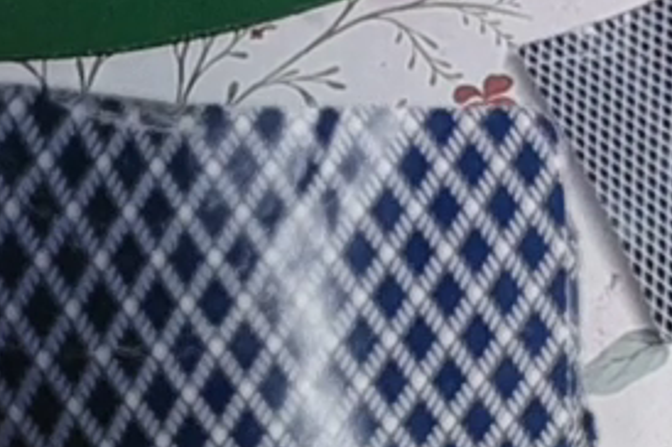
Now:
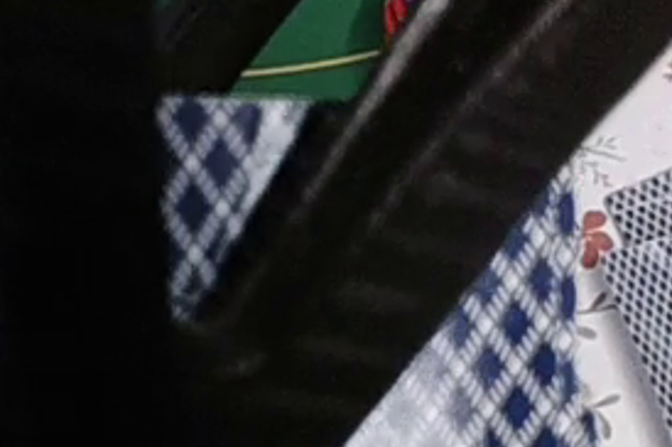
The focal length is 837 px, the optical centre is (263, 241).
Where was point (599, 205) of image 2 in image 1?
[502, 66]
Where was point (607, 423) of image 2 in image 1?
hidden
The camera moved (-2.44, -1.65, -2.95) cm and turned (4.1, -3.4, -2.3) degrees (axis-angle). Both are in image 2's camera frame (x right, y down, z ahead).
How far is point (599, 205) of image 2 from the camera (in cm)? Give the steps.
Match in image 1: (502, 66)
Lens distortion: too large to triangulate
Estimated depth ≈ 23.8 cm
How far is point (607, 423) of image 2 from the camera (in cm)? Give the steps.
Match in image 1: hidden, so can't triangulate
Estimated depth ≈ 21.6 cm
